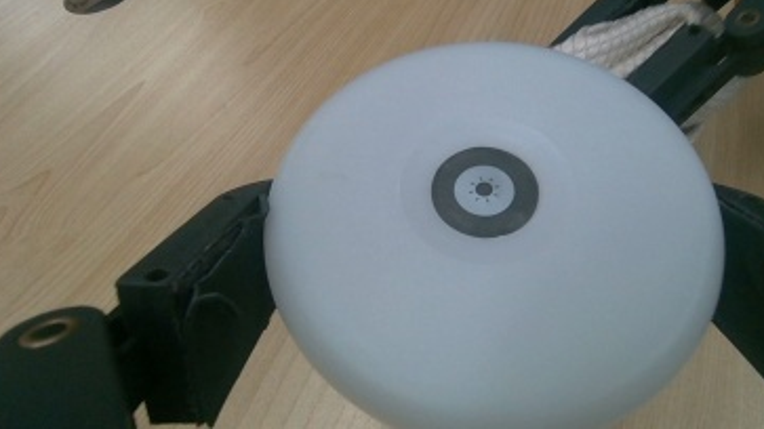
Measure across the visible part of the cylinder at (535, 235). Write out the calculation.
Real size ~ 7.5 cm
Edges: (266, 235), (720, 235)
Size in pixels = 720 - 266 = 454 px
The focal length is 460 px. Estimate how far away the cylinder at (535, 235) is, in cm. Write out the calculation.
Depth = focal length * real size / size in pixels = 460 * 7.5 / 454 = 7.6 cm
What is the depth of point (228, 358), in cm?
7.1
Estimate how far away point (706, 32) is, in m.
0.116
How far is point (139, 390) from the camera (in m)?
0.062
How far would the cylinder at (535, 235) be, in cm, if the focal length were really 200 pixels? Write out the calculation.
Depth = focal length * real size / size in pixels = 200 * 7.5 / 454 = 3.3 cm
